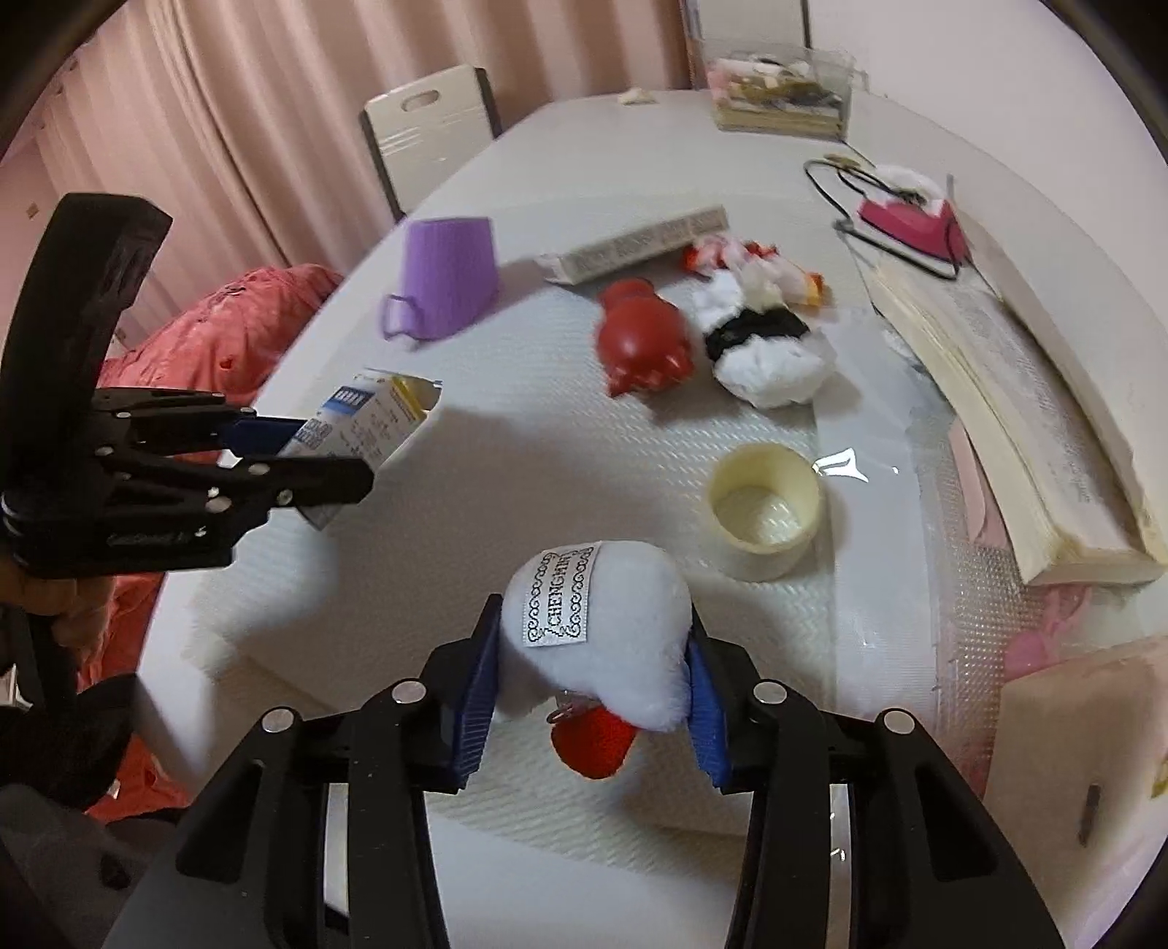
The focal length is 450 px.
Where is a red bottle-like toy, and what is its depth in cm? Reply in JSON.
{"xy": [642, 341], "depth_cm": 16.7}
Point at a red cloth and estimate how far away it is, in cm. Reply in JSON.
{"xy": [225, 347], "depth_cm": 87.4}
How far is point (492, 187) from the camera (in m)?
0.422
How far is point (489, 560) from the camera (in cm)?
16.7
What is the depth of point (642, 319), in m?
0.172
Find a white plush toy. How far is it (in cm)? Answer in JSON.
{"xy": [598, 617], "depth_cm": 9.5}
